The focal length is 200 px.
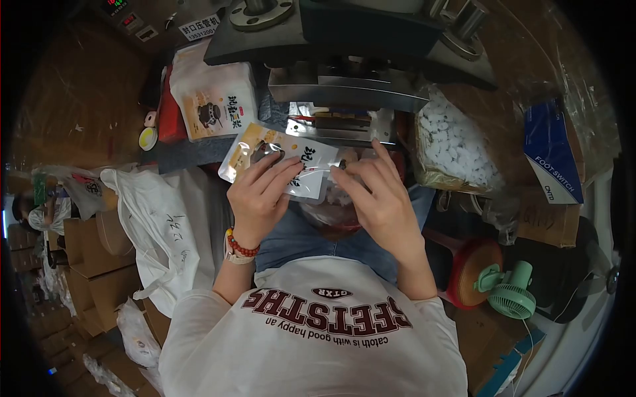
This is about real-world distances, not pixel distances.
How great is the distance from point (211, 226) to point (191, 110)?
36.4 centimetres

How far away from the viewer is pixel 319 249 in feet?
1.710

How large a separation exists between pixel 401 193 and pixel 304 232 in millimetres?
347

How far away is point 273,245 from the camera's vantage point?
1.643ft

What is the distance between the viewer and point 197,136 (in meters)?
0.373

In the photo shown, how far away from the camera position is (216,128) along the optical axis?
369 millimetres

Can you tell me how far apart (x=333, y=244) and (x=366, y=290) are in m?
0.252

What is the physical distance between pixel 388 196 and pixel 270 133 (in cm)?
20.6

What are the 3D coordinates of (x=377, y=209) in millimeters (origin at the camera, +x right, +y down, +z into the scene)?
(60, 4, 195)

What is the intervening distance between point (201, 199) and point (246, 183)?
0.347 metres

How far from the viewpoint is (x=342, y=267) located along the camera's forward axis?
346 millimetres

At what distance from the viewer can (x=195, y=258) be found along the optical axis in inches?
16.58

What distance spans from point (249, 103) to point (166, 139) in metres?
0.206

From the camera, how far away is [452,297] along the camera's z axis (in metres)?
0.647

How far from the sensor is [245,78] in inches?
11.84

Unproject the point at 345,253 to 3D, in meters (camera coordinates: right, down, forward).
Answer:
(0.077, 0.125, 0.514)

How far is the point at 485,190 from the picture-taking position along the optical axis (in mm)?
292

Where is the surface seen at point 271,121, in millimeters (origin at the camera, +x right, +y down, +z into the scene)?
(-89, -168, 379)
